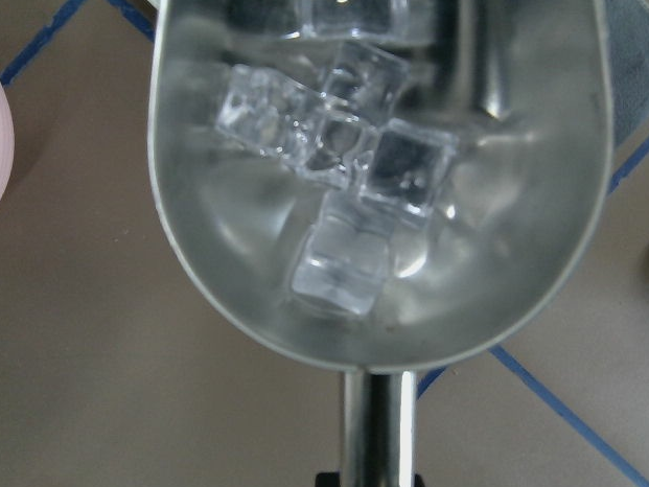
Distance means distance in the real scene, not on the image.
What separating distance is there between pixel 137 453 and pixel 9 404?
0.10m

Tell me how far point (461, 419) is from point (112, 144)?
352 mm

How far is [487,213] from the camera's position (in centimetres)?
15.6

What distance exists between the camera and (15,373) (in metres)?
0.37

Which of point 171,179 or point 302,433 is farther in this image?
point 302,433

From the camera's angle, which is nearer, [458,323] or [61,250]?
[458,323]

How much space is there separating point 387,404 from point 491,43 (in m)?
0.12

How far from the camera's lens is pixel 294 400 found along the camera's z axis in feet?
1.28

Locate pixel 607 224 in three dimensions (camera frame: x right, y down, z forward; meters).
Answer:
(0.234, -0.016, 0.397)

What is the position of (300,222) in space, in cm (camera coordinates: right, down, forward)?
(-0.8, -0.7, 15.8)

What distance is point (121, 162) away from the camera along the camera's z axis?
35.7 centimetres

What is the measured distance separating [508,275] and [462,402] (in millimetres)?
293

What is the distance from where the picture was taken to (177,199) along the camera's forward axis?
147 millimetres

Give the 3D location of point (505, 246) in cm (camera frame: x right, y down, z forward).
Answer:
(5.6, 0.1, 15.0)

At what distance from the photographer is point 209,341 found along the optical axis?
378mm

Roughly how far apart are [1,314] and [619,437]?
0.52 meters

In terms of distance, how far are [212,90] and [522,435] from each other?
1.278 feet

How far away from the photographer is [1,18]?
33.9 cm

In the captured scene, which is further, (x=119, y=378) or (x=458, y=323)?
(x=119, y=378)

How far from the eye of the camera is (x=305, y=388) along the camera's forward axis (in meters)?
0.39

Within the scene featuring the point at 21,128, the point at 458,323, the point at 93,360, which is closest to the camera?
the point at 458,323

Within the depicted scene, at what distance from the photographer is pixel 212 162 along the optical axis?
0.16 meters

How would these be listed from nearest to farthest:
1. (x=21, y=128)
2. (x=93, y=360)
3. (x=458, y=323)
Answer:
(x=458, y=323) < (x=21, y=128) < (x=93, y=360)
